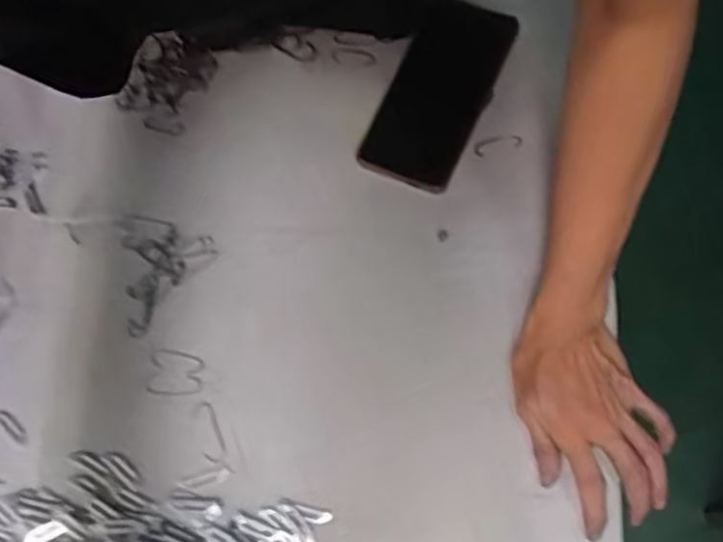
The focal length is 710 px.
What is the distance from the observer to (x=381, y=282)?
0.554m

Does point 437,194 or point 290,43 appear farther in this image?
point 290,43

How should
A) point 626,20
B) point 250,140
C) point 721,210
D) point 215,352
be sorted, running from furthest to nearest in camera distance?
point 721,210, point 250,140, point 215,352, point 626,20

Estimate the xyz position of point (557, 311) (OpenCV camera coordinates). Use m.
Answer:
(0.133, 0.027, 0.473)

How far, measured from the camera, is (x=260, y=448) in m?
0.518

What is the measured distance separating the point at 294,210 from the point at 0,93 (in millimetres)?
280

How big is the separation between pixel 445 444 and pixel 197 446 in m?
0.179

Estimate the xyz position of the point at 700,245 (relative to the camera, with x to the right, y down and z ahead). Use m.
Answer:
(0.748, -0.056, 1.524)

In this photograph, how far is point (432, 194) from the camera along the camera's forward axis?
1.833 ft

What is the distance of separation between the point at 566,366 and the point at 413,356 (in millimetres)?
117

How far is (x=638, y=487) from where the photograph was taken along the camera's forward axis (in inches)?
18.30

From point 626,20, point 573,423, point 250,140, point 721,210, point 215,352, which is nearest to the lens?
point 626,20

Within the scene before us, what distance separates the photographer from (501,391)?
517 mm

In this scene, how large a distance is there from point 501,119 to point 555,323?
7.56 inches

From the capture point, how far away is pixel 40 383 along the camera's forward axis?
22.06 inches

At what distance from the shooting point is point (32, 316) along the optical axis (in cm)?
57.9

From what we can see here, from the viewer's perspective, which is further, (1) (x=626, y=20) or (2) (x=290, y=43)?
(2) (x=290, y=43)

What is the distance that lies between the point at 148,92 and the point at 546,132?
1.085ft

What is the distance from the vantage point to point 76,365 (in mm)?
560

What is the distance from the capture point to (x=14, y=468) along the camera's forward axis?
0.535 meters

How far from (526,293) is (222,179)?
257mm

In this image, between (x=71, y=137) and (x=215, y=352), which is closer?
(x=215, y=352)

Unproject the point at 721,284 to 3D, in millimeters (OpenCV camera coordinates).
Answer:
(772, 28, 1470)
